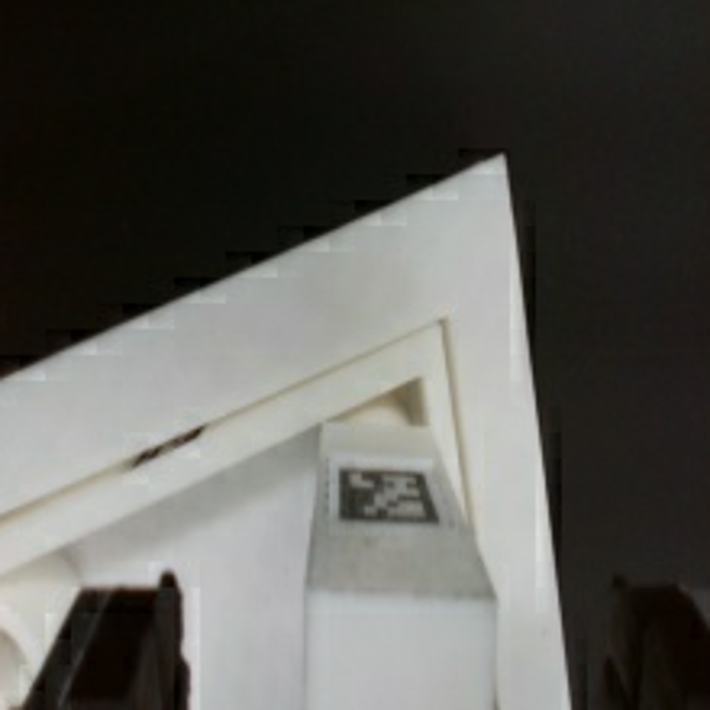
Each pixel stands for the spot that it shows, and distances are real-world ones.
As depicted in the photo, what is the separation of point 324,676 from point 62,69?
0.460 ft

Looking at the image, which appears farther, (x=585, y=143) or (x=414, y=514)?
(x=585, y=143)

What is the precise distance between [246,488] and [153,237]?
0.055m

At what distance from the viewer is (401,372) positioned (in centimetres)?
14.1

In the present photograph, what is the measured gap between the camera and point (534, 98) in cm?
16.2

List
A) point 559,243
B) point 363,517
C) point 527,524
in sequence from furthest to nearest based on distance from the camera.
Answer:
point 559,243 > point 527,524 > point 363,517

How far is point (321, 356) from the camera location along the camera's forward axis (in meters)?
0.141

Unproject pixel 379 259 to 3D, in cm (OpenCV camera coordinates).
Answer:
(0.7, -1.5, 13.9)

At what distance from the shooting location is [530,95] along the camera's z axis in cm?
16.2

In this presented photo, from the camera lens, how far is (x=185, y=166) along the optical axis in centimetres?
16.3

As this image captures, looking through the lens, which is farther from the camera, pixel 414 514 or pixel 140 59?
pixel 140 59

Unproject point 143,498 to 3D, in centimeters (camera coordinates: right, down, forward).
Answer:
(-5.9, 2.3, 14.3)

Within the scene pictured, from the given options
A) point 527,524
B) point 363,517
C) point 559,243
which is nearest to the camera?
point 363,517

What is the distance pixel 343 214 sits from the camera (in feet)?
0.540

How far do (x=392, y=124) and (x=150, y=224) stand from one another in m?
0.079

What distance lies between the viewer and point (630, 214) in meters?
0.166

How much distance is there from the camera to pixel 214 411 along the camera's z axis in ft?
0.464

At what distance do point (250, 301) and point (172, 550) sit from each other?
6.4 centimetres

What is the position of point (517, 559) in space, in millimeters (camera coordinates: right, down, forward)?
(47, 33, 146)

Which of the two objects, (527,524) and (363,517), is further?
(527,524)

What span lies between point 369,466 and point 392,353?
2.4 centimetres

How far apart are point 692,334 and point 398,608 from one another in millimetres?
141

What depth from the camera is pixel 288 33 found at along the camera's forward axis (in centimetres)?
15.9
